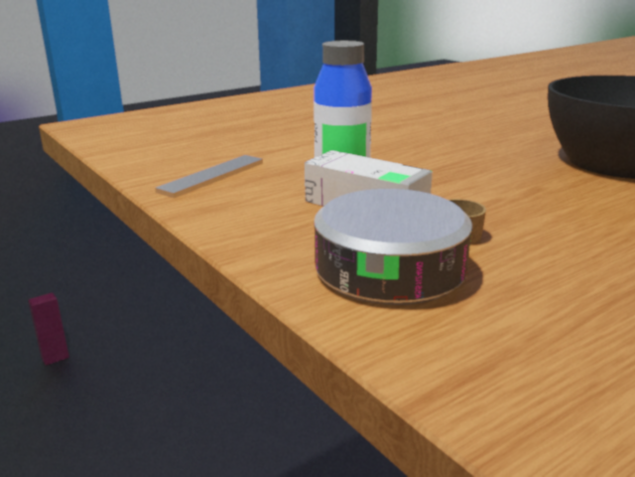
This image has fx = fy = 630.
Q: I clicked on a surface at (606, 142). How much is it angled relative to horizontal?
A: 67 degrees
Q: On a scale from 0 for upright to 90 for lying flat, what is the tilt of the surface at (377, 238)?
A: 88 degrees
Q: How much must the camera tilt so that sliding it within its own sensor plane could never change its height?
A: 65 degrees
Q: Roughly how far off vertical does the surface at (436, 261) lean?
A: 0 degrees
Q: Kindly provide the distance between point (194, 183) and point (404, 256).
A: 22.8 centimetres
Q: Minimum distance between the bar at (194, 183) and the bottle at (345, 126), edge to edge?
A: 5.5 centimetres
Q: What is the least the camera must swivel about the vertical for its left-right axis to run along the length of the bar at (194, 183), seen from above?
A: 54 degrees
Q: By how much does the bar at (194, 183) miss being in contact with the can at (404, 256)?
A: 14.6 centimetres
